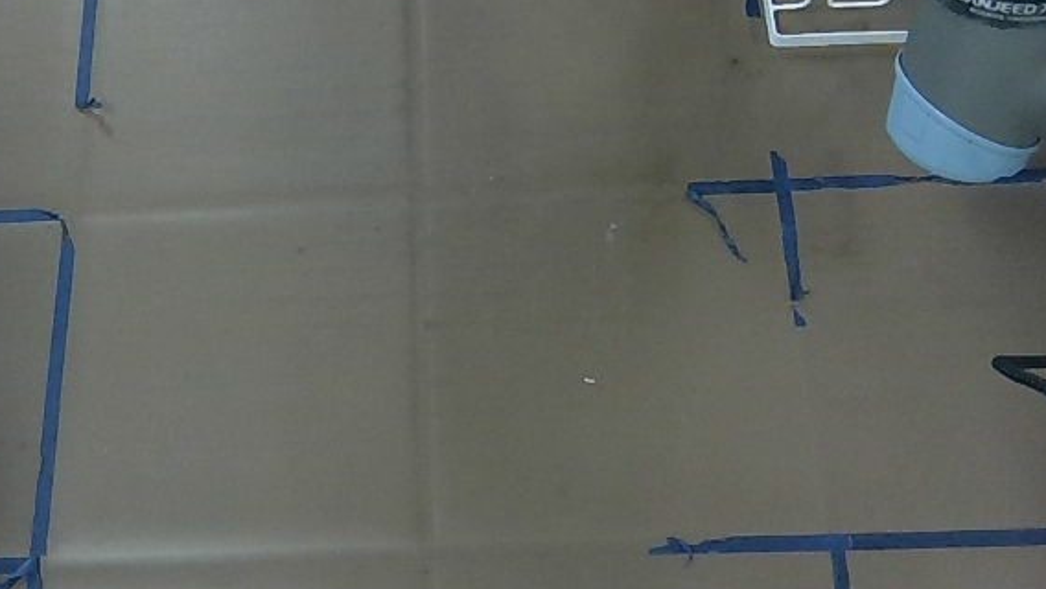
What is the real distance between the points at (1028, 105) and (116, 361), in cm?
56.0
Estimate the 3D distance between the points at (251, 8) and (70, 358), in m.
0.29
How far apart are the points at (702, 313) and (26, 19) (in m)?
0.54
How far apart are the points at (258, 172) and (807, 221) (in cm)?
37.5
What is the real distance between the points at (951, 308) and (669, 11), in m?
0.28
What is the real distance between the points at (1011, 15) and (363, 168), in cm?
43.5
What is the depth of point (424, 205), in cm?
88.6
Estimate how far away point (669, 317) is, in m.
0.84
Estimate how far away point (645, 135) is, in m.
0.90
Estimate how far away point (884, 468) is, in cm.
79.5
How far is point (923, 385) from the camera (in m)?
0.81
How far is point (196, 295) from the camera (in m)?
0.87
